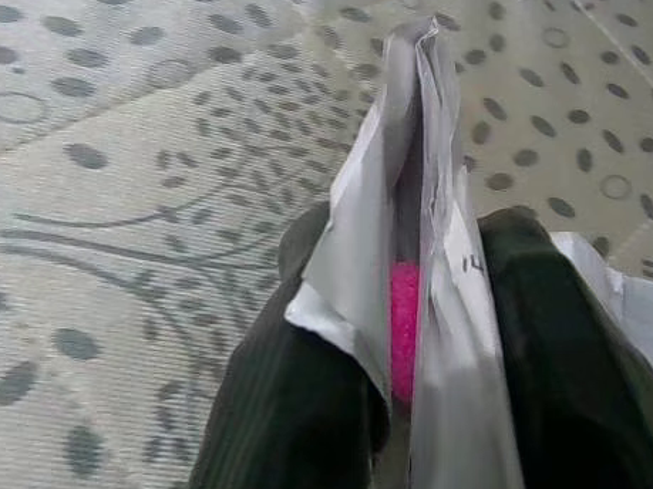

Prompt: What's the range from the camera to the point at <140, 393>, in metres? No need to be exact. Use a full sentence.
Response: In this image, the depth of the point at <140, 393> is roughly 0.12 metres.

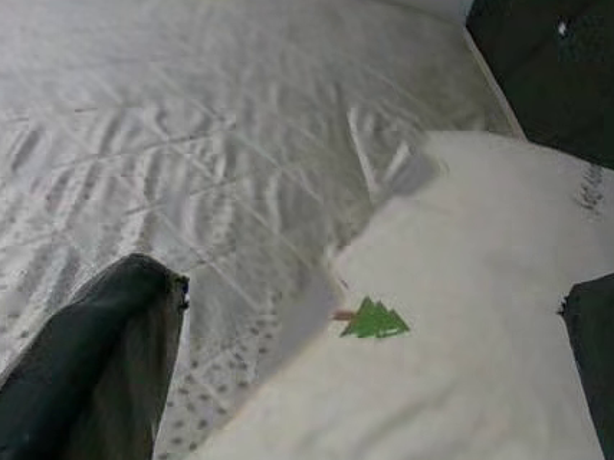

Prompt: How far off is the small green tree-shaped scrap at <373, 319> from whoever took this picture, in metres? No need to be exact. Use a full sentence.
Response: The z-distance from the camera to the small green tree-shaped scrap at <373, 319> is 0.41 metres.

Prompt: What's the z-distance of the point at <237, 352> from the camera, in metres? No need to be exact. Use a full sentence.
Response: Relative to the camera, the point at <237, 352> sits at a depth of 0.53 metres.

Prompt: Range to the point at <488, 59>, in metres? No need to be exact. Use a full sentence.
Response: Looking through the camera, the point at <488, 59> is about 1.19 metres away.

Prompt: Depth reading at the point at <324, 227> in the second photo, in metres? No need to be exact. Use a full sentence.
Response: From the lens, the point at <324, 227> in the second photo is about 0.69 metres away.

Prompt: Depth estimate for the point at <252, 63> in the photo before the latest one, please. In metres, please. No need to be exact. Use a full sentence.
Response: In camera coordinates, the point at <252, 63> in the photo before the latest one has a depth of 0.15 metres.

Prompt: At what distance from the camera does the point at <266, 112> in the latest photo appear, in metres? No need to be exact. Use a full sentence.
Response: The point at <266, 112> in the latest photo has a depth from the camera of 0.85 metres.

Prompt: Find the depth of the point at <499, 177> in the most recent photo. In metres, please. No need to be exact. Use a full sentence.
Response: The camera is separated from the point at <499, 177> in the most recent photo by 0.56 metres.

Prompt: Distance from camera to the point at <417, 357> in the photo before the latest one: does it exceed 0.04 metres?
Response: yes

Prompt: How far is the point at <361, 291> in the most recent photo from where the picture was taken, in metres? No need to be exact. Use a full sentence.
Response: Measured from the camera, the point at <361, 291> in the most recent photo is 0.44 metres away.

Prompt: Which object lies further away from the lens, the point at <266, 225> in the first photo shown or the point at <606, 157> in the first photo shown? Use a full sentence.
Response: Ranking the point at <266, 225> in the first photo shown and the point at <606, 157> in the first photo shown by depth, the farther comes out as the point at <606, 157> in the first photo shown.

